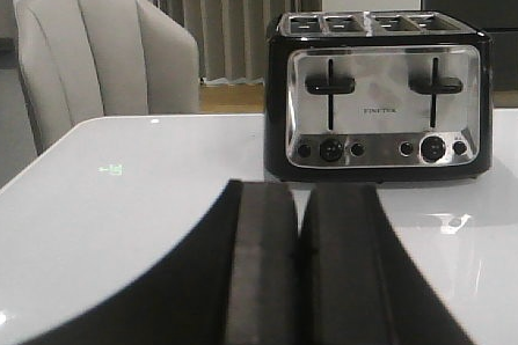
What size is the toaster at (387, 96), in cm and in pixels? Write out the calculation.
Actual span ≈ 24.8 cm
Opposite edges: (265, 96), (490, 96)
Span in pixels = 490 - 265 = 225 px
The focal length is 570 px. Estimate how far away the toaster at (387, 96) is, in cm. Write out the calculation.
Depth = focal length · actual span / span in pixels = 570 · 24.8 / 225 = 62.8 cm
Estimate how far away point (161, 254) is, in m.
0.52
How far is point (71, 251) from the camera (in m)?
0.53
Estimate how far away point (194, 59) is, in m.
1.70
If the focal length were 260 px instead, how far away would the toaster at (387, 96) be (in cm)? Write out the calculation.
Depth = focal length · actual span / span in pixels = 260 · 24.8 / 225 = 28.7 cm
